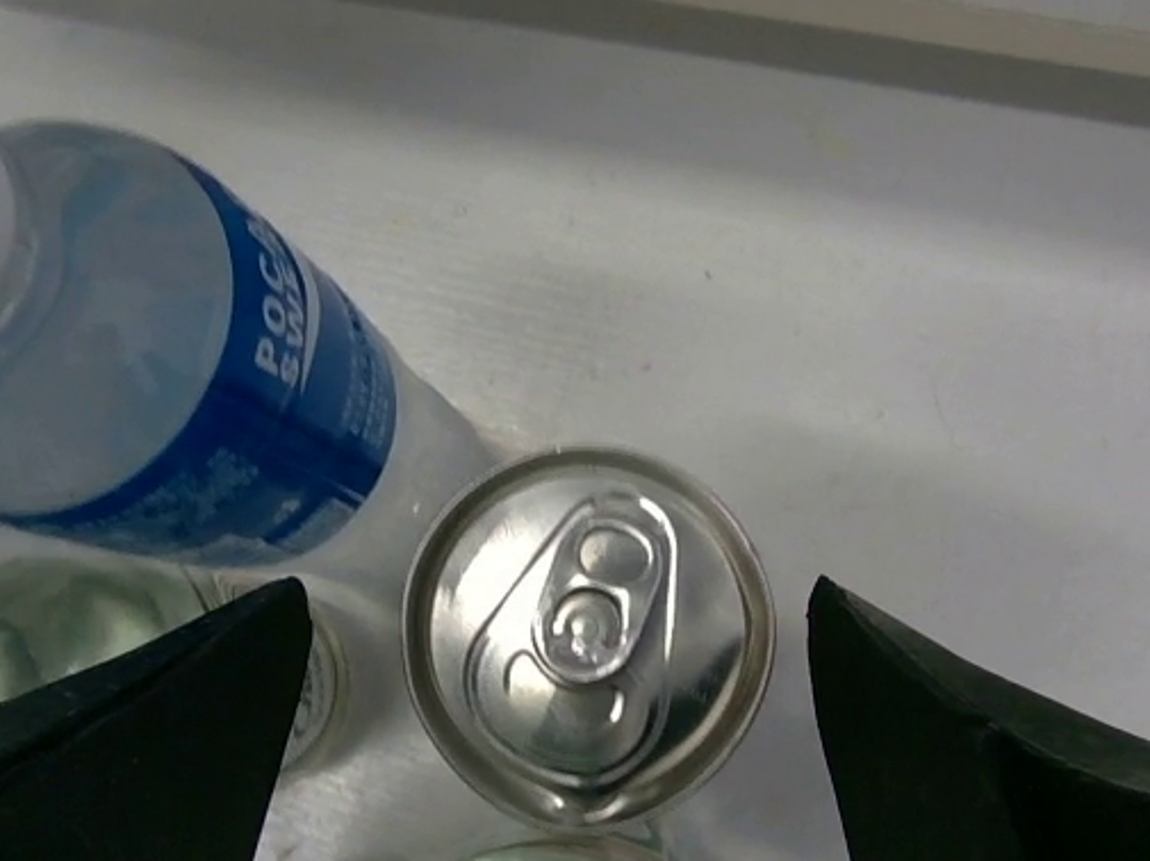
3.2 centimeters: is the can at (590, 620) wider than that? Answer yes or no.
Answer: yes
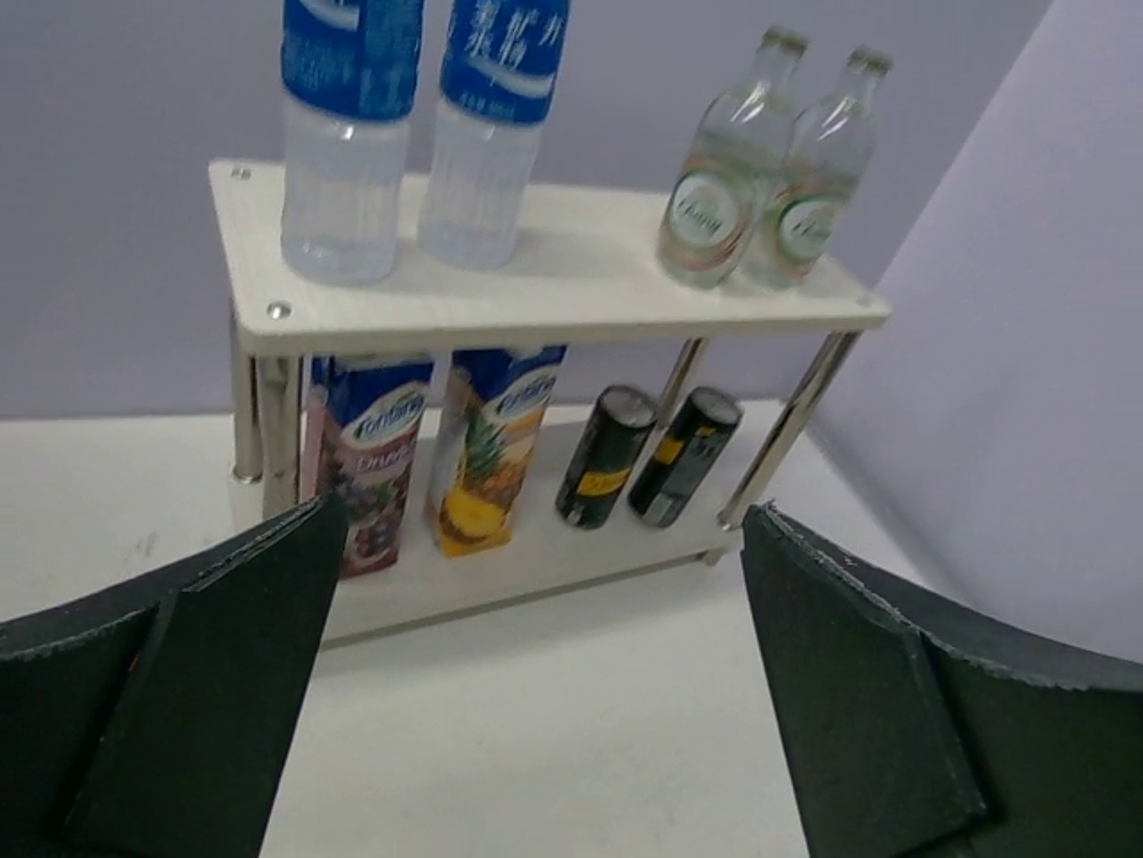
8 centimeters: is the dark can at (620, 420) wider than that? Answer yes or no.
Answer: no
